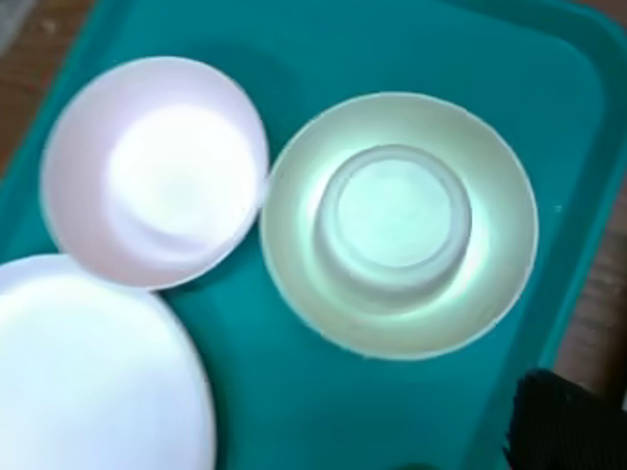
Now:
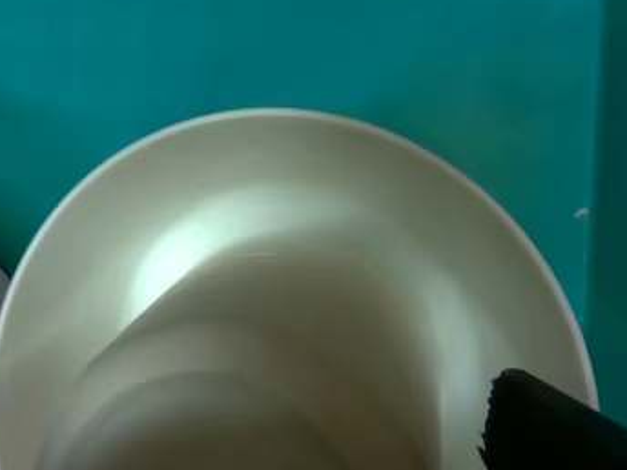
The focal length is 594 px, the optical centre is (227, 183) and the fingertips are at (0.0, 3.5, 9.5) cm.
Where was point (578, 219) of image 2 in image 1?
[556, 210]
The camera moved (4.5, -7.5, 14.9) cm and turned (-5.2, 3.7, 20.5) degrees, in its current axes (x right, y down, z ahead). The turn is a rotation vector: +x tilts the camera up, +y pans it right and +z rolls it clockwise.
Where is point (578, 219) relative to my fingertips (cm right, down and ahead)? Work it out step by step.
Match in image 1: (556, 210)
Lens distortion: small
Corrected for the turn = (556, 210) rotated by (5.2, -3.7, -20.5) degrees = (490, 50)
Disparity in y = 50 - 219 = -169 px
Pixels from centre = 50 - 183 = -133 px
Depth = (focal length × move down - pixels from centre × move ahead) / disparity = (594 × (-7.5) - (-133) × 14.9) / (-169) = (-4455 - (-1981.7)) / (-169) = -2473.3 / (-169) = 14.6 cm
Right of the camera = (x - centre x) × depth / focal length = (578 - 227) × 14.6 / 594 = 8.6 cm
Down from the camera = (y - centre y) × depth / focal length = (219 - 183) × 14.6 / 594 = 0.9 cm
Offset = (right, down, depth) - fingertips = (8.6, 0.9, 14.6) - (0.0, 3.5, 9.5) = (8.6, -2.6, 5.1) cm
Would closing now pinch that exact spot? no
